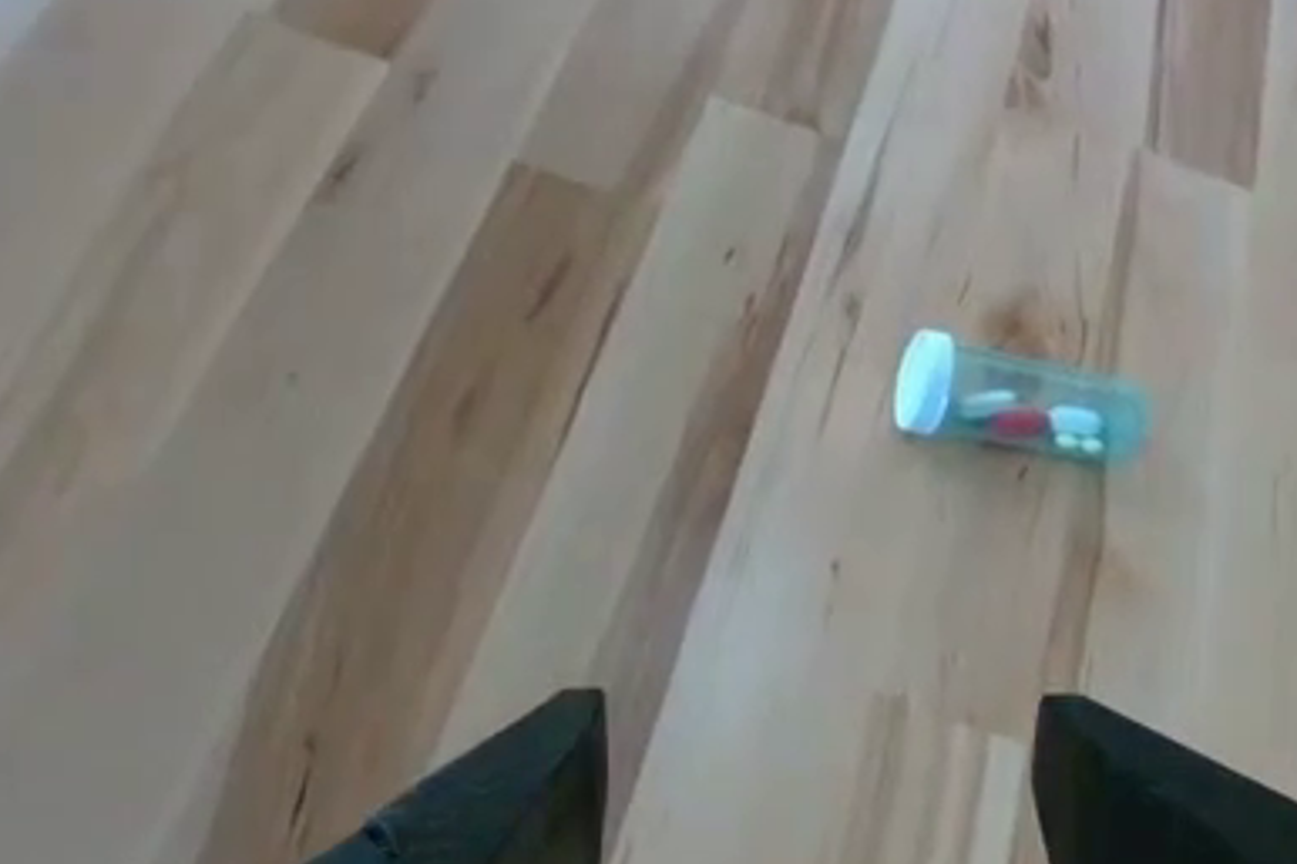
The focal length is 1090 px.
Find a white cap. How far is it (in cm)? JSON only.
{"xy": [925, 361], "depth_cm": 28.2}
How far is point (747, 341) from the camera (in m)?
0.30
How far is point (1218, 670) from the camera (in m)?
0.28
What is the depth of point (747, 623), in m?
0.26
